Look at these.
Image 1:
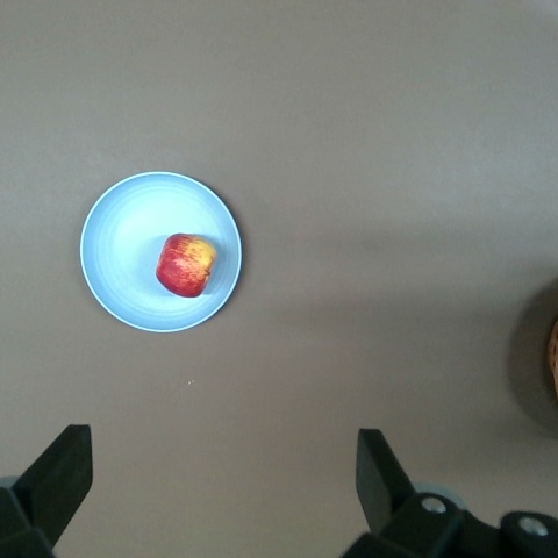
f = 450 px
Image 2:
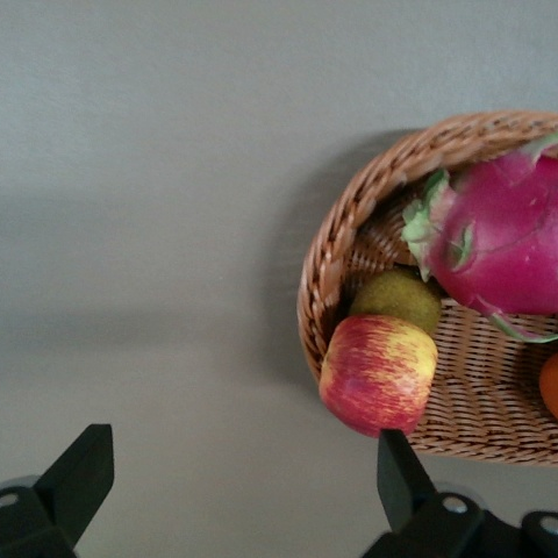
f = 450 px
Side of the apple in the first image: left.
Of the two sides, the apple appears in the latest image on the right.
